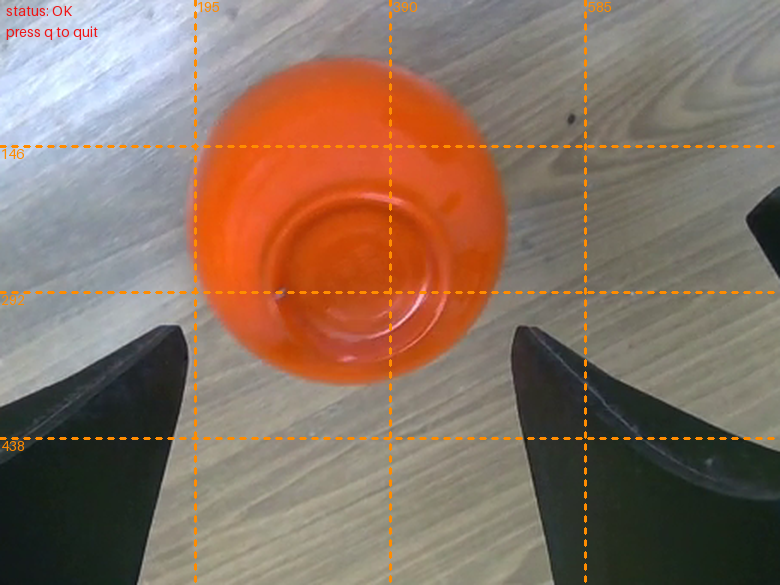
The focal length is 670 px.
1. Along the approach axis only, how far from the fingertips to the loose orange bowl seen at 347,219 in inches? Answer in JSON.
{"result_in": 1.6}
